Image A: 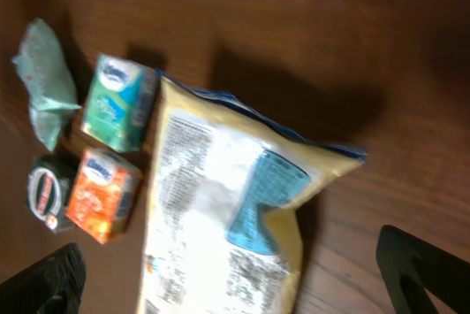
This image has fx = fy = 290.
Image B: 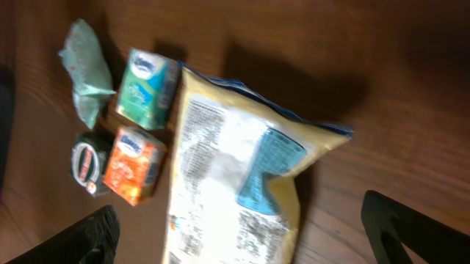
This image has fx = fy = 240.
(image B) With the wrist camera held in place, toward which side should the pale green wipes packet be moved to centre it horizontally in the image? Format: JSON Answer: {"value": "right"}
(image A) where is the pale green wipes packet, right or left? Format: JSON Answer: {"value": "left"}
